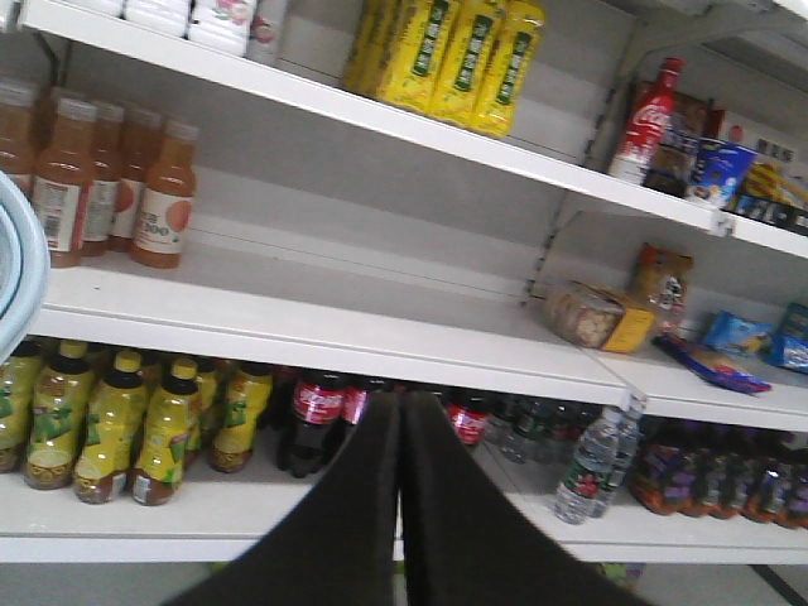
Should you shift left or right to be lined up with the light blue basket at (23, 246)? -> left
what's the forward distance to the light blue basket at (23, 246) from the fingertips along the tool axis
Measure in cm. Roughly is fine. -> 14 centimeters
